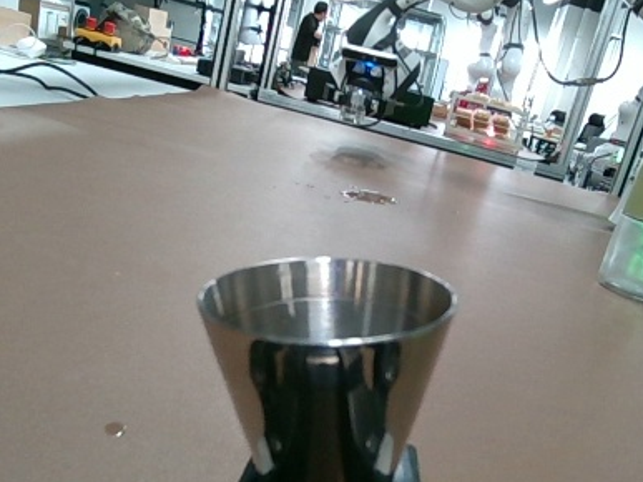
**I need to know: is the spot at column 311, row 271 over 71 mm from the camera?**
yep

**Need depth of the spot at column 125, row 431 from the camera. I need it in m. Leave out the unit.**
0.262

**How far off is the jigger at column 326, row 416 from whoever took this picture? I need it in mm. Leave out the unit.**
119

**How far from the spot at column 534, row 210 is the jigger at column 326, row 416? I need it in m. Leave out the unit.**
1.084

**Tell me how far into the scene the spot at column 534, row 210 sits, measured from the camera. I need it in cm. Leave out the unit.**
113.1

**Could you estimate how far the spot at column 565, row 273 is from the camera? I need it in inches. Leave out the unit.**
28.3

